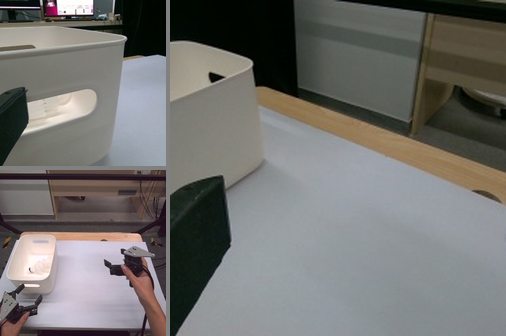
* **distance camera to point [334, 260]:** 31.9 cm.
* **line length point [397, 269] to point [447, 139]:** 141.6 cm.
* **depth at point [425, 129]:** 167.8 cm.
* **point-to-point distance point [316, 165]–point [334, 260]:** 16.3 cm.
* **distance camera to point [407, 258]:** 31.9 cm.
